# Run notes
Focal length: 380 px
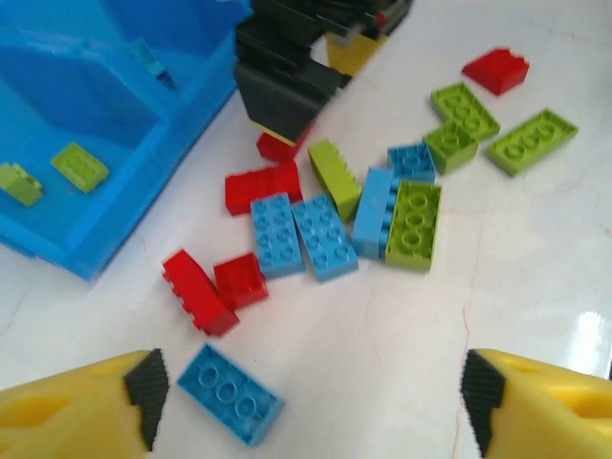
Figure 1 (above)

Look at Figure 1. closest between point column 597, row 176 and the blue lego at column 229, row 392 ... the blue lego at column 229, row 392
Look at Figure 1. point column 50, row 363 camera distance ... 28.6 centimeters
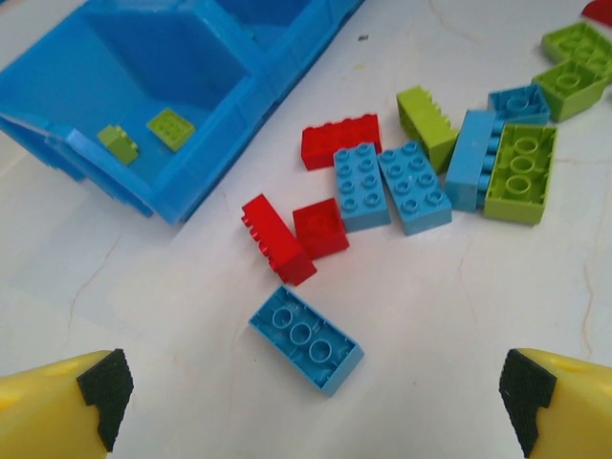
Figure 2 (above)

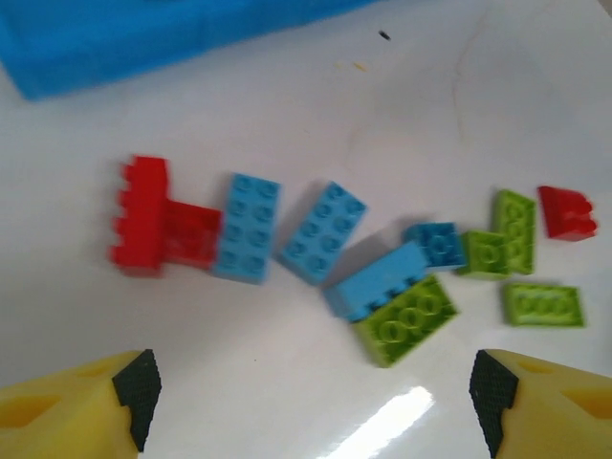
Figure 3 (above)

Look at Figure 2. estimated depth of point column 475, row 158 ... 23.4 centimeters
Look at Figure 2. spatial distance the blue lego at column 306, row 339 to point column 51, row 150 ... 33.0 centimeters
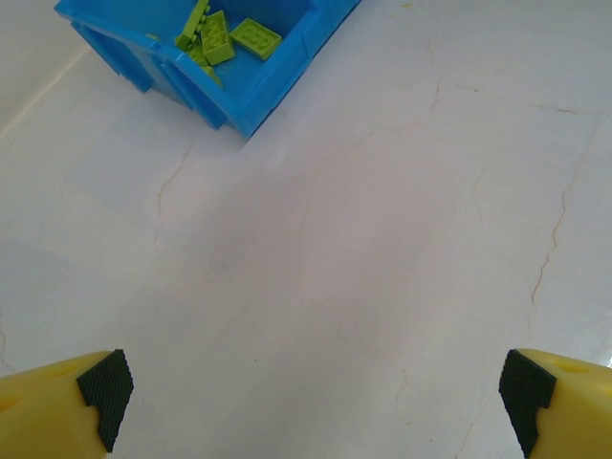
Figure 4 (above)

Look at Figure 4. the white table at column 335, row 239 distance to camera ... 32.9 centimeters
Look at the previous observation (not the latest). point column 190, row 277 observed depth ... 22.7 centimeters
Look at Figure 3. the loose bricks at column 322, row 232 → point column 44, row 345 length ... 16.5 centimeters
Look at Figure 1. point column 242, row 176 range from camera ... 32.2 centimeters
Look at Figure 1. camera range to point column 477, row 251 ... 27.2 centimeters
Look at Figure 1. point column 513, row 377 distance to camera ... 7.3 centimeters
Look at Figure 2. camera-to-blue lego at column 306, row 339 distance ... 21.6 centimeters
